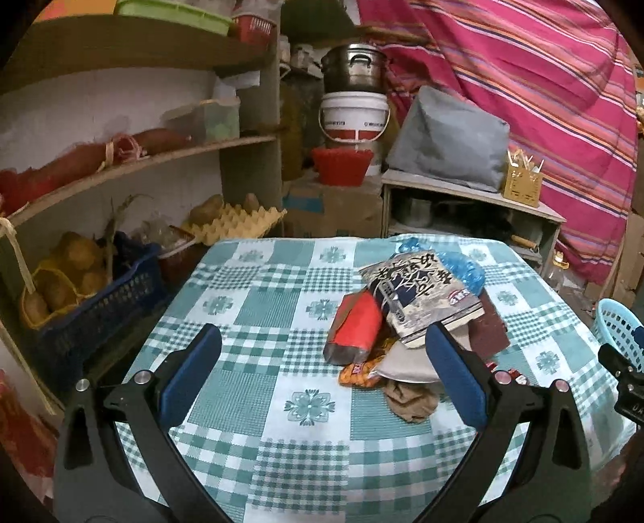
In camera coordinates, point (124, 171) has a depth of 11.6 inches.
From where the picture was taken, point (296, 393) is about 8.8 inches away.
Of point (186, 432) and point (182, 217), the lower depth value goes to point (186, 432).
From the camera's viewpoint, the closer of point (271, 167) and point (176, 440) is point (176, 440).
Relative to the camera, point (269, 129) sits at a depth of 28.2 inches.
